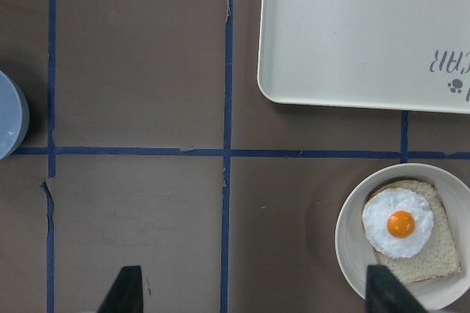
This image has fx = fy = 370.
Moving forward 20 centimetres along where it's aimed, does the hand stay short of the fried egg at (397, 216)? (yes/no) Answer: yes
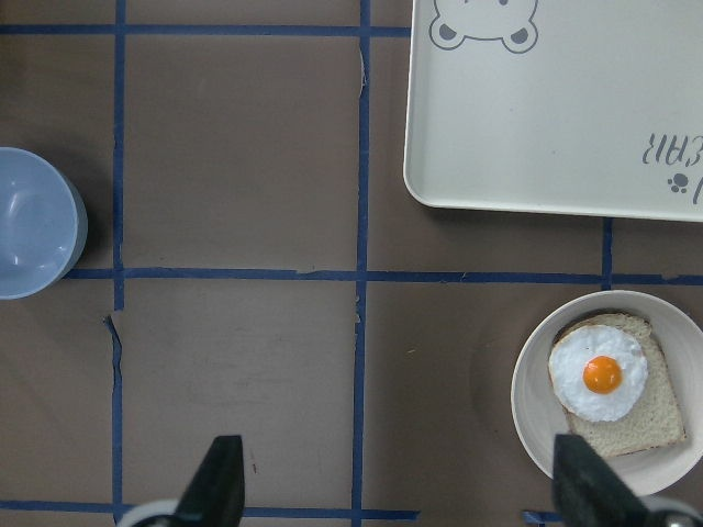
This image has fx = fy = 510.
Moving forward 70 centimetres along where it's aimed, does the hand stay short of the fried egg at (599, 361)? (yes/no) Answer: no
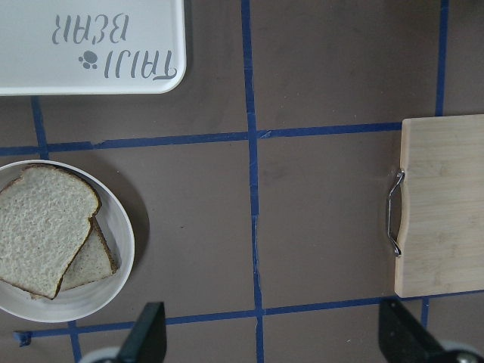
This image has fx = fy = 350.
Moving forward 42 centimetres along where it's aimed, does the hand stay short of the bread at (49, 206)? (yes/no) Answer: no
